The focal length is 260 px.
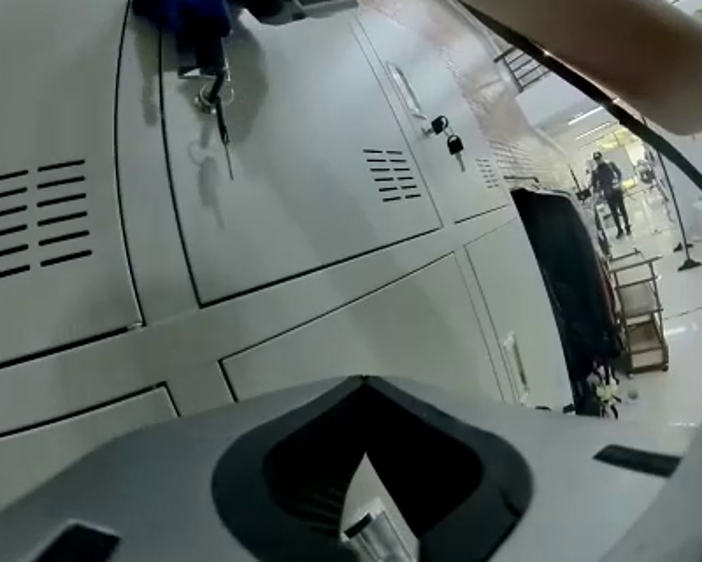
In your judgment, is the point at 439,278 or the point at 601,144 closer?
the point at 439,278

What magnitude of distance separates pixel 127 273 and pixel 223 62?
0.591 feet

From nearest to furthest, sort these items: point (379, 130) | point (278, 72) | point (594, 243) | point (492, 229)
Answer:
point (278, 72)
point (379, 130)
point (492, 229)
point (594, 243)

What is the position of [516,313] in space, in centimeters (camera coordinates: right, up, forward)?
(25.8, -5.7, 37.4)

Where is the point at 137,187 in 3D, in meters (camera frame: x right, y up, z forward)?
(-0.126, 0.050, 0.126)

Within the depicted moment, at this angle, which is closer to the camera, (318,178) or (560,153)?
(318,178)

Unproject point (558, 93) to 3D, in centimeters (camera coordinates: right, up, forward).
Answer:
(362.3, 314.6, 310.1)

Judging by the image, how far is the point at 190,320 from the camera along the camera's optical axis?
135 millimetres

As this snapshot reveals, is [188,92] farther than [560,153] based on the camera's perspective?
No

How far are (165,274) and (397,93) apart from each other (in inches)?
14.06

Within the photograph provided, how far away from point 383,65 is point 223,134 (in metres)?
0.294

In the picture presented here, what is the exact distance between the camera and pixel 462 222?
328mm

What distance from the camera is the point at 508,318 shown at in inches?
13.76

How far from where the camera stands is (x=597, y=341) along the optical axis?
100.3 centimetres

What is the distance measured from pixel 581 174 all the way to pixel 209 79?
680.9 cm

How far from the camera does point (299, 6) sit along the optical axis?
14.7cm

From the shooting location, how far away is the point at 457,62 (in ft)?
6.280

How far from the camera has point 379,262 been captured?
22.5 centimetres

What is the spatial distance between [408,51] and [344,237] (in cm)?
43.5

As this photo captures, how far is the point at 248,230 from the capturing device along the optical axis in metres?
0.163

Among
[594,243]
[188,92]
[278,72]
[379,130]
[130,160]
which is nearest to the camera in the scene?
[130,160]

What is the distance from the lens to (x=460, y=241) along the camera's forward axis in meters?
0.314

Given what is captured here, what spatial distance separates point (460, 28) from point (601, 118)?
3.793 metres
